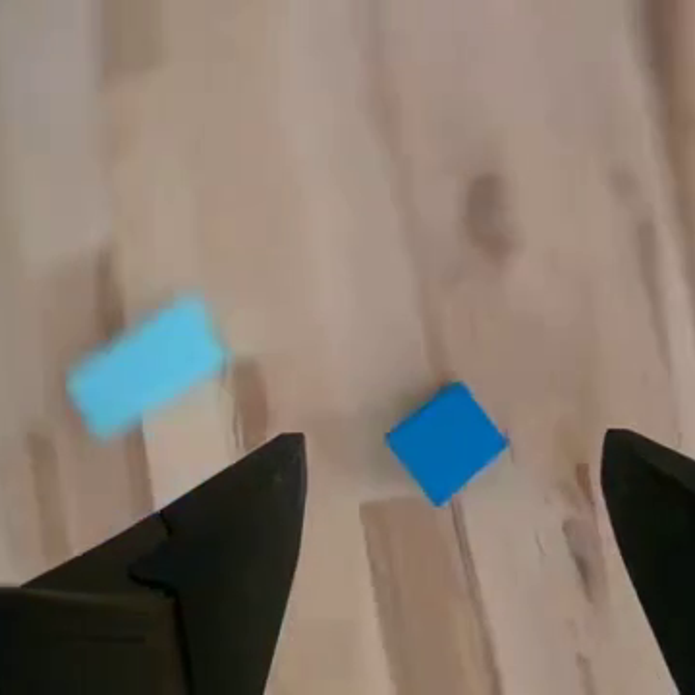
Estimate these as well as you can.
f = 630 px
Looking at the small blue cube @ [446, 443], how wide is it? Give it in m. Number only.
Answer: 0.037
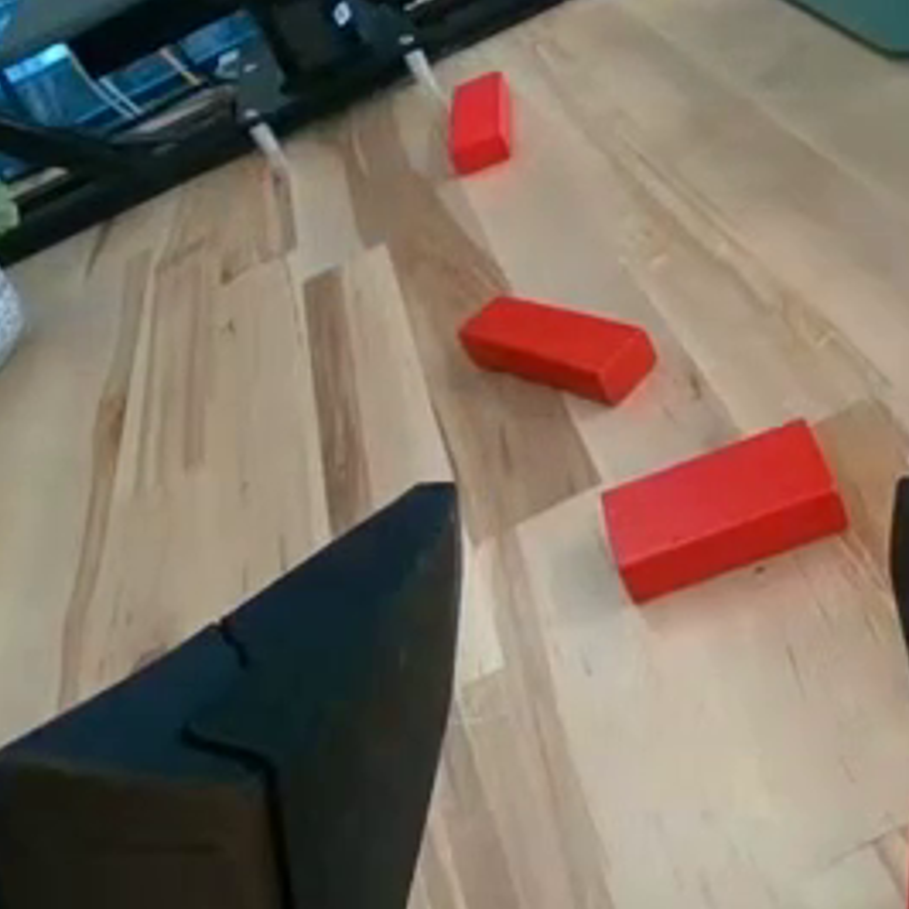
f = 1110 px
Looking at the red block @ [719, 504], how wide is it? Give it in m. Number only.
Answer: 0.032
